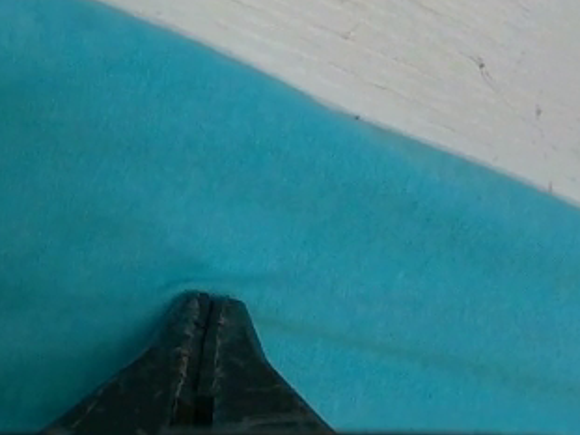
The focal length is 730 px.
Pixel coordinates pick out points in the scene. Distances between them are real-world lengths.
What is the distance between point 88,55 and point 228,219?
4.3 centimetres

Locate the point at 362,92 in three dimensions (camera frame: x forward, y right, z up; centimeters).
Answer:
(16.6, 1.6, 2.8)

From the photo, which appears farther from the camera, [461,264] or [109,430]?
[461,264]

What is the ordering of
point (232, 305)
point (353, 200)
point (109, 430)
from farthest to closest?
1. point (353, 200)
2. point (232, 305)
3. point (109, 430)

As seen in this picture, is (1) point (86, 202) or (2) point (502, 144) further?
(2) point (502, 144)

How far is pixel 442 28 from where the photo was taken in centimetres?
17.3

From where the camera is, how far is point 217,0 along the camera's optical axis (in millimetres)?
154

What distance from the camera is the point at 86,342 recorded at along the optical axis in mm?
143

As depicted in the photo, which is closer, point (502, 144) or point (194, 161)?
point (194, 161)

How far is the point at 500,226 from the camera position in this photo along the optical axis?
0.17m

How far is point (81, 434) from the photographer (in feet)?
0.26

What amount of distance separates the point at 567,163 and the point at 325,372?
0.08 metres

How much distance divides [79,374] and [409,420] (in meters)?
0.08

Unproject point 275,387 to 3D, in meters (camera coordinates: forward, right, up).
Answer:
(0.097, -0.002, -0.022)

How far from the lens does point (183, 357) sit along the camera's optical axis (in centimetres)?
10.7

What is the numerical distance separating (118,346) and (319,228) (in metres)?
0.05

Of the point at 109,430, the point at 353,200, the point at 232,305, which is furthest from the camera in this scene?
the point at 353,200

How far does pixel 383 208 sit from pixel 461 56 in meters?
0.04

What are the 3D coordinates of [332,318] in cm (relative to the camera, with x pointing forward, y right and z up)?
(16.3, 0.9, -2.2)

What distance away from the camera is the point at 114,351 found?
0.15 meters

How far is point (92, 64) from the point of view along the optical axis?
0.14 meters

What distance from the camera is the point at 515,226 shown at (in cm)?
17.7

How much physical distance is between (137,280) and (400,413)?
2.69 inches
